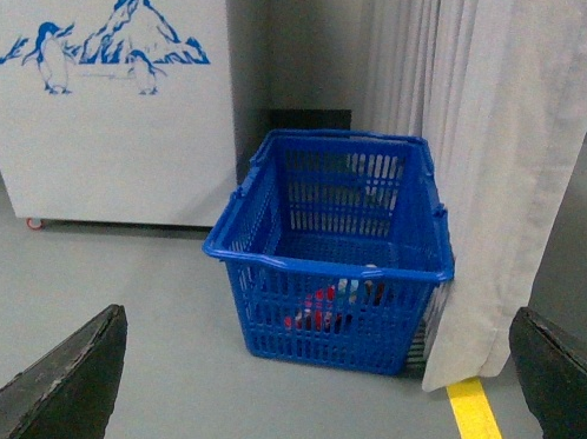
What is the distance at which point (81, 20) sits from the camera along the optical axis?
2.425 feet

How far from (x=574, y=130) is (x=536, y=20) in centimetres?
11.7

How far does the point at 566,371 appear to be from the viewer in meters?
0.084

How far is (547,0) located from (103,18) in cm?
63.1

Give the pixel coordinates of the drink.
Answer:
(323, 305)

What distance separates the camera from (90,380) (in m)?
0.082

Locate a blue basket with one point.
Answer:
(335, 250)

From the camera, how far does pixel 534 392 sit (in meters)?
0.093

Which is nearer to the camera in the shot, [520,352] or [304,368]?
[520,352]

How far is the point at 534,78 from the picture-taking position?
44.7 cm

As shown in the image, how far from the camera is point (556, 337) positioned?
89 mm

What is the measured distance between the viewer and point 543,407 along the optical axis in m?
0.091

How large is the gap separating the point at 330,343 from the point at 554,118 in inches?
16.63

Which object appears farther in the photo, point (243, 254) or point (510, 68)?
point (243, 254)

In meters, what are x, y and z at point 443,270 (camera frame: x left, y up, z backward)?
(-0.182, -0.062, -0.577)

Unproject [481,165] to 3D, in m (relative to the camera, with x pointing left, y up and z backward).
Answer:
(-0.198, 0.057, -0.501)

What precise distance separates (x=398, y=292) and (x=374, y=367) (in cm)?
16.9

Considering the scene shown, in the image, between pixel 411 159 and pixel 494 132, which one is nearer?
pixel 494 132

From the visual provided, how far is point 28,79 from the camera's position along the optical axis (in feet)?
2.635
